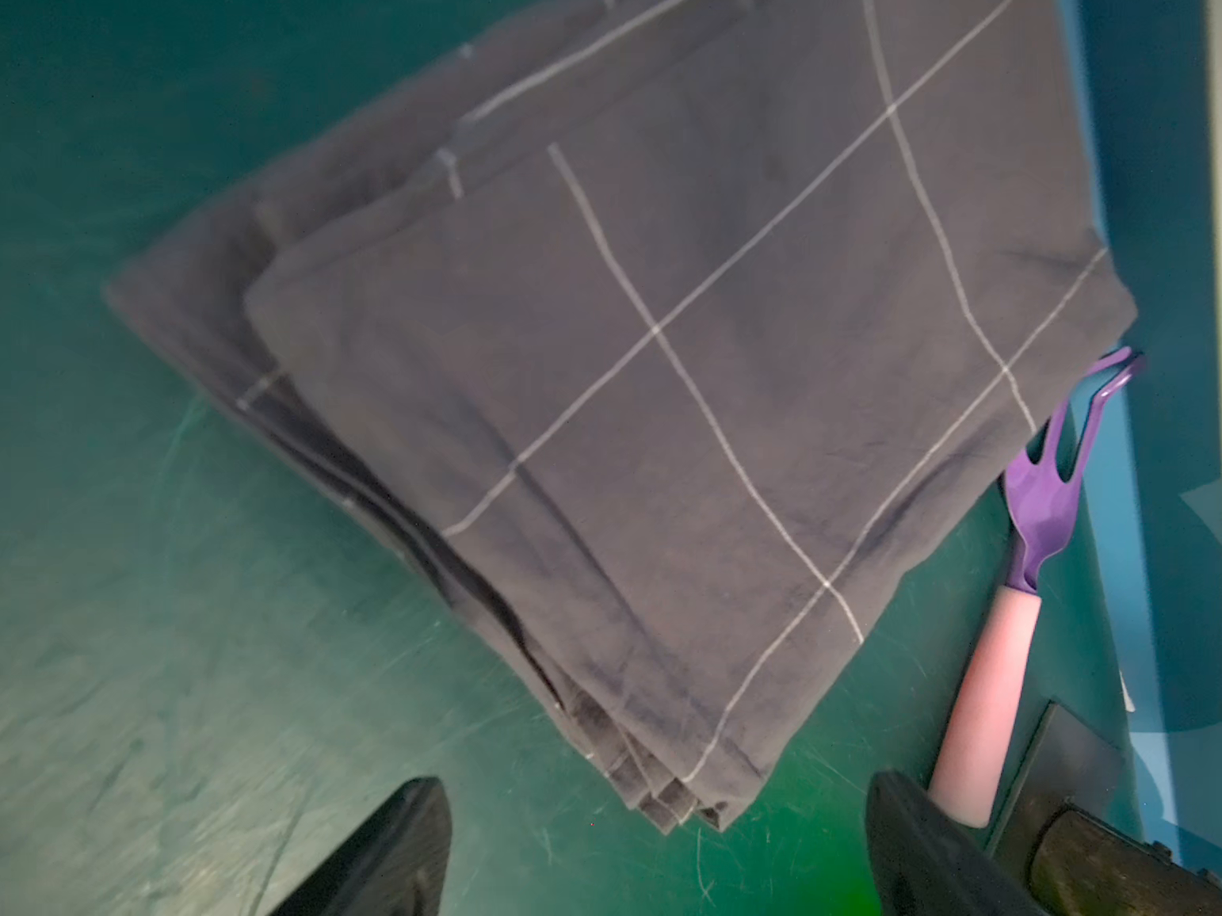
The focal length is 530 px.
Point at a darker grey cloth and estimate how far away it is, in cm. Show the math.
Location: (667, 303)
Endpoints: (476, 42), (964, 511)
Size in the image = √((964 − 476)² + (511 − 42)²) = 677 px
True size ≈ 18.1 cm
Distance from the camera = focal length × true size ÷ size in the image = 530 × 18.1 ÷ 677 = 14.2 cm
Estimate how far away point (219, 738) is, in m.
0.11
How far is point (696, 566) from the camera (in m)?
0.14
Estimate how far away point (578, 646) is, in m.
0.13
